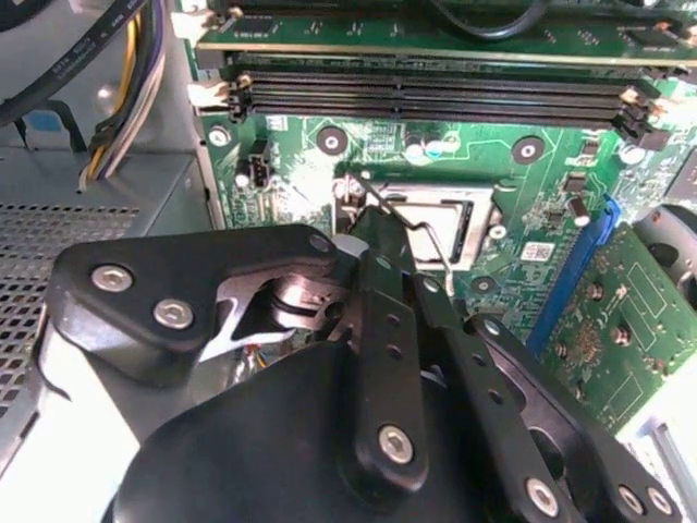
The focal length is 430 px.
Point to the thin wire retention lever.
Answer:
(422, 226)

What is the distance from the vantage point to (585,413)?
0.323 feet

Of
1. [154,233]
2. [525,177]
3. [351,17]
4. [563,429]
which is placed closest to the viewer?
[563,429]

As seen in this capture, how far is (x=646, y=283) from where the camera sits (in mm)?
152

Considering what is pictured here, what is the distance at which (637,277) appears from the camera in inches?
6.17

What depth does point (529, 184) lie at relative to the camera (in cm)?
17.7

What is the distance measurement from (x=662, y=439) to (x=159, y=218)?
0.989 feet

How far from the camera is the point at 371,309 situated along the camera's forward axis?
0.092 metres

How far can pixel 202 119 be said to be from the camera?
164 mm

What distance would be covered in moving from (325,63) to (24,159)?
13.6cm

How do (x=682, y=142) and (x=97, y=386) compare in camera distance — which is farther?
(x=682, y=142)

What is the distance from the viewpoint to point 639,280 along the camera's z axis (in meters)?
0.156

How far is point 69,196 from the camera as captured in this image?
0.162m

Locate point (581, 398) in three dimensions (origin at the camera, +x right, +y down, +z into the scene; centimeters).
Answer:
(10.4, 6.2, 19.0)

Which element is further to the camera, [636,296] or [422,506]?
[636,296]

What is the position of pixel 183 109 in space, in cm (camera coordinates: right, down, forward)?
(-6.6, -6.0, 17.3)

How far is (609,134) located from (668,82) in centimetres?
2.3

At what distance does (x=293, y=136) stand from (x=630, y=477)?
14.6 centimetres
